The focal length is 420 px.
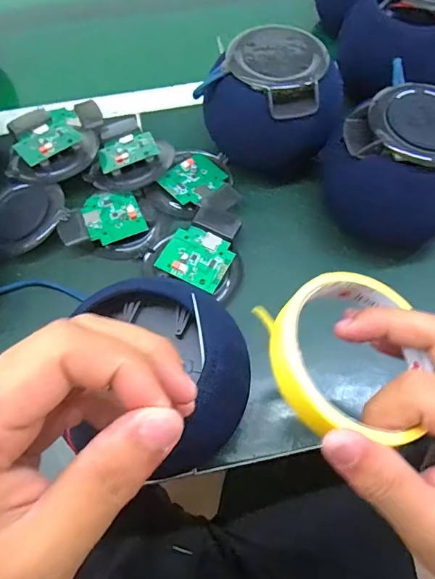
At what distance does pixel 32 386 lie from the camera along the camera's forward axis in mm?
132

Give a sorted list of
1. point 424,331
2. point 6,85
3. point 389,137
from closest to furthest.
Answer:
1. point 424,331
2. point 389,137
3. point 6,85

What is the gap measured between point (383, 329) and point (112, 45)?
0.63m

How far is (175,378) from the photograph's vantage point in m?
0.17

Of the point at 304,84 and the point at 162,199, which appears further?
the point at 162,199

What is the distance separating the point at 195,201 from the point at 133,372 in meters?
0.29

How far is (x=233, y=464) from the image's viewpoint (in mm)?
320

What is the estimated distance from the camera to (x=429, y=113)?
33.3 centimetres

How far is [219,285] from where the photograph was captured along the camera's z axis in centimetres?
37.9

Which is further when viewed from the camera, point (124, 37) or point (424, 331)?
point (124, 37)

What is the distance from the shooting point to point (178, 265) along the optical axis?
1.235 ft

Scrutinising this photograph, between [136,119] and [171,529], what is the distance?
0.47 meters

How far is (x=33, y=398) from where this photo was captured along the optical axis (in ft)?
0.44

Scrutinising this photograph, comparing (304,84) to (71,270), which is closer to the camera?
(304,84)

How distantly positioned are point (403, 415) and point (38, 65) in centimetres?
67.5

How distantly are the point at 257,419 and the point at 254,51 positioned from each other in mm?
324

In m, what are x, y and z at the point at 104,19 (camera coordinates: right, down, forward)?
(-0.169, -0.404, 0.631)

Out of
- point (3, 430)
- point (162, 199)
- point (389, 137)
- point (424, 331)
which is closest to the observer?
point (3, 430)

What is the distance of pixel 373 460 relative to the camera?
176mm

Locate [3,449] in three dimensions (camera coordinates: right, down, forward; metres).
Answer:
(-0.068, 0.051, 0.134)

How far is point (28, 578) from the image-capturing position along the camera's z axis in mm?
132

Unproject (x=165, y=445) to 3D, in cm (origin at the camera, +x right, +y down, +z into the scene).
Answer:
(-1.9, 5.6, 15.1)

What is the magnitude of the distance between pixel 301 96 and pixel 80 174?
0.23 m
